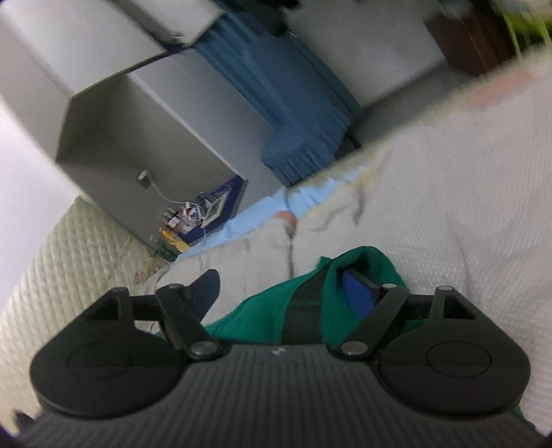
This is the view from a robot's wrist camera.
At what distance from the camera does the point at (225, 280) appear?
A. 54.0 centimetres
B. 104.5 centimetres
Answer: A. 54.0 centimetres
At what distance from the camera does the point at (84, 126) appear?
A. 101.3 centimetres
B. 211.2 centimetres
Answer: A. 101.3 centimetres
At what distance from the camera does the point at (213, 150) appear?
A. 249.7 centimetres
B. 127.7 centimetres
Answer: B. 127.7 centimetres
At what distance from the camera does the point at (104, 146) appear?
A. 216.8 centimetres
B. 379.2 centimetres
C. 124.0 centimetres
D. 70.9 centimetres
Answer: C. 124.0 centimetres
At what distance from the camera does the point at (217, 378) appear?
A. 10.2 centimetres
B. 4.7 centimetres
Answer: B. 4.7 centimetres
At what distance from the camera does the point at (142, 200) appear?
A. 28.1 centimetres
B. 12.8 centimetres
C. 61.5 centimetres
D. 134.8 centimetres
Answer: D. 134.8 centimetres
